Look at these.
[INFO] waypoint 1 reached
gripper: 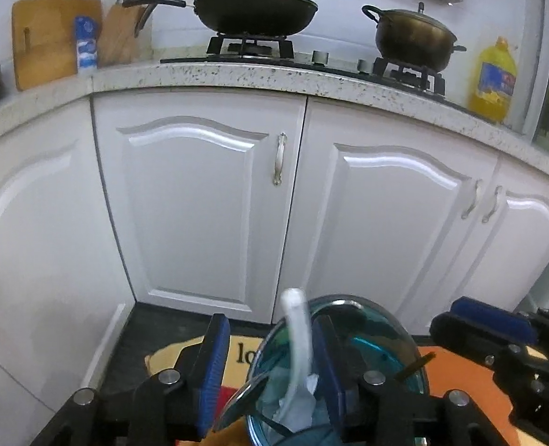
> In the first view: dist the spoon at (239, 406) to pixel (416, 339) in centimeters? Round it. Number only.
94
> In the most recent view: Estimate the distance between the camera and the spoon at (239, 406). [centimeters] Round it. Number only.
13
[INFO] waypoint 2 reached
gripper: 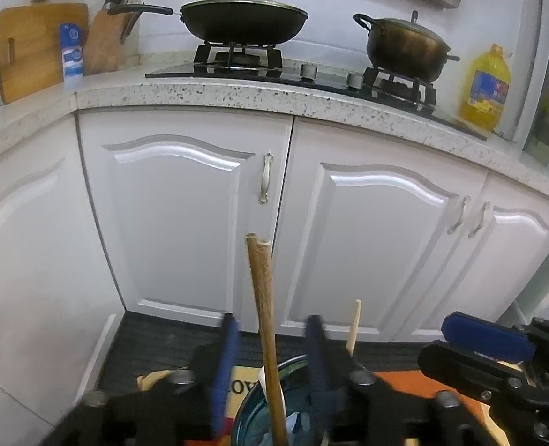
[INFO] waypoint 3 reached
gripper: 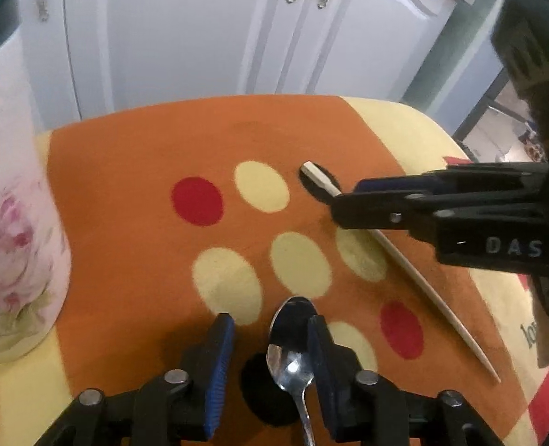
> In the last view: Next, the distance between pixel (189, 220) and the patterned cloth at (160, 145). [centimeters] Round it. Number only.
6
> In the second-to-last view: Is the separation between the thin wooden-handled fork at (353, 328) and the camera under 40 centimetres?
Yes.
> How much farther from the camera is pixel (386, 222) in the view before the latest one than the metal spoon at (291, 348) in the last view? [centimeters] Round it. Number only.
48
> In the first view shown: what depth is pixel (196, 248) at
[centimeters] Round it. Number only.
70
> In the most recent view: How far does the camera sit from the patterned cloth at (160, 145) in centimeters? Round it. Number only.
18
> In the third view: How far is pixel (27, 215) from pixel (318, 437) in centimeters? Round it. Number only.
15
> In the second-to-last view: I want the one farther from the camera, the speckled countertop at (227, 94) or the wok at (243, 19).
wok
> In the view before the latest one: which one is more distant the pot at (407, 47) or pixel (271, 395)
pot at (407, 47)
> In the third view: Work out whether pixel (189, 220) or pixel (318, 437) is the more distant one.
pixel (189, 220)
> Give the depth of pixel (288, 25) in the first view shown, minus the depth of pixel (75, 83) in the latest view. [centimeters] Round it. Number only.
20
